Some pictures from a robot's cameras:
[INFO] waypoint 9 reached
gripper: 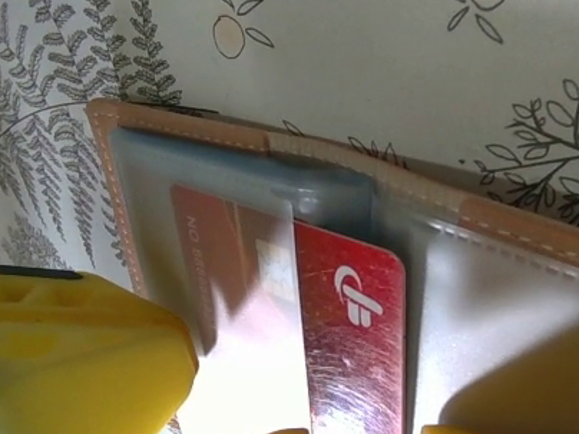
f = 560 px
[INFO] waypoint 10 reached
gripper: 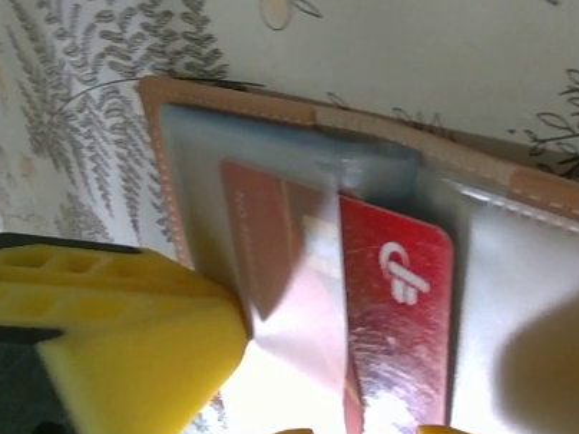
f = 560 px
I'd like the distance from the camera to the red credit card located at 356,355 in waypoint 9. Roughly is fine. 0.10 metres
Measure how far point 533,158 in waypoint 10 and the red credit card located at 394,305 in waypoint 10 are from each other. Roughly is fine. 0.03 metres
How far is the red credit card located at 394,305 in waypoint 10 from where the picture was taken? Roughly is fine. 0.09 metres
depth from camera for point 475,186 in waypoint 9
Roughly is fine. 0.08 metres
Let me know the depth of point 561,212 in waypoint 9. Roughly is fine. 0.07 metres
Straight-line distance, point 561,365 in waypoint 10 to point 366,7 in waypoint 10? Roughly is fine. 0.06 metres
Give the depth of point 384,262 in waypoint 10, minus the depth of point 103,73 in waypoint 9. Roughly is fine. -0.05 metres
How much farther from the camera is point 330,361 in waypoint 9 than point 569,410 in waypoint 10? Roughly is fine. 0.02 metres
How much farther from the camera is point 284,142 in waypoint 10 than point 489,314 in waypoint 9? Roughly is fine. 0.02 metres
